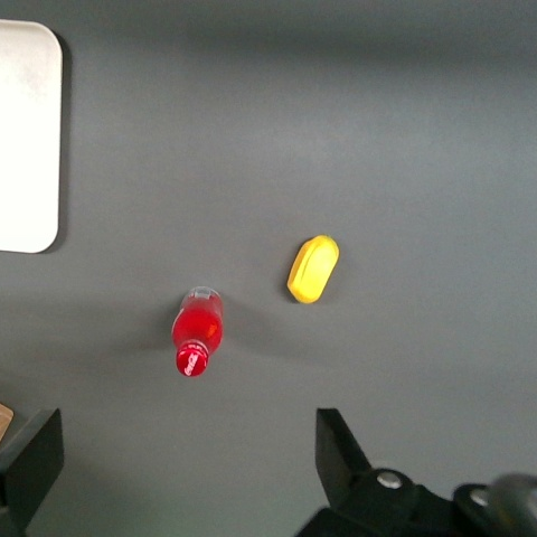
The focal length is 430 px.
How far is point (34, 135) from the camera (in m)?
0.51
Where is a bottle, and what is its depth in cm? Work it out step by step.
Position in the image: (197, 332)
Edge pixels: (172, 331), (222, 331)
Size in the image = 222 - 172 = 50 px
Actual size ≈ 5.1 cm
Distance = focal length * actual size / size in the image = 430 * 5.1 / 50 = 43.9 cm
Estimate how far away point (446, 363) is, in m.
0.56
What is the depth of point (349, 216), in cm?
52.8
